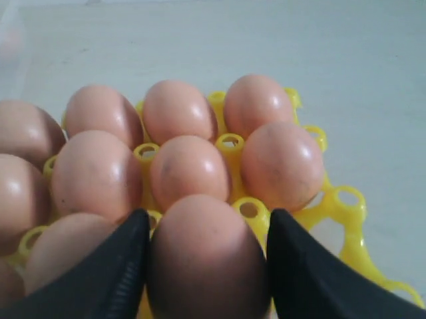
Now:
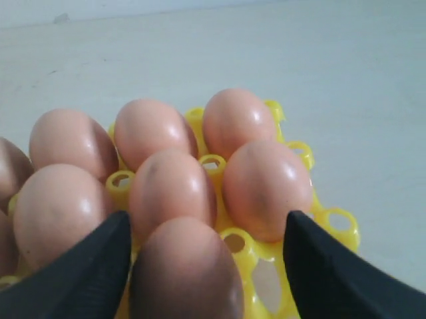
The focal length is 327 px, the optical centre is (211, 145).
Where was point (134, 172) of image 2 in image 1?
[159, 146]
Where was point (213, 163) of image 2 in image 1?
[231, 143]
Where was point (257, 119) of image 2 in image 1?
[276, 103]
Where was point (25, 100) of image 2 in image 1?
[55, 78]
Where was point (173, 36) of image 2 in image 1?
[196, 25]
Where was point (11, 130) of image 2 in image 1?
[42, 105]
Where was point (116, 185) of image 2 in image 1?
[143, 155]
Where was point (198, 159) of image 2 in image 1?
[217, 138]
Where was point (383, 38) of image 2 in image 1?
[404, 36]
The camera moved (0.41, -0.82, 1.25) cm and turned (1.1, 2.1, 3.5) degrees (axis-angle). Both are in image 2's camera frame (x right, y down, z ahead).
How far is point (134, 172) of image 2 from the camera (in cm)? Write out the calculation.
In image 1: (159, 146)
Lens distortion: small
With the camera's turn undone = (159, 146) rotated by (-1.1, -2.1, -3.5) degrees = (147, 156)
Shift in y = 156 - 172 = -16 px
Pixels from centre = 156 - 145 = 11 px
Depth = (focal length × move down - pixels from centre × move ahead) / shift = (327 × (-0.82) - 11 × 1.25) / (-16) = (-268.14 - 13.75) / (-16) = -281.89 / (-16) = 17.6 cm
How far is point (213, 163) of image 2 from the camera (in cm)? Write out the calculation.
In image 1: (231, 143)
Lens distortion: small
With the camera's turn undone = (231, 143) rotated by (-1.1, -2.1, -3.5) degrees = (219, 148)
Shift in y = 148 - 163 = -15 px
Pixels from centre = 148 - 145 = 3 px
Depth = (focal length × move down - pixels from centre × move ahead) / shift = (327 × (-0.82) - 3 × 1.25) / (-15) = (-268.14 - 3.75) / (-15) = -271.89 / (-15) = 18.1 cm
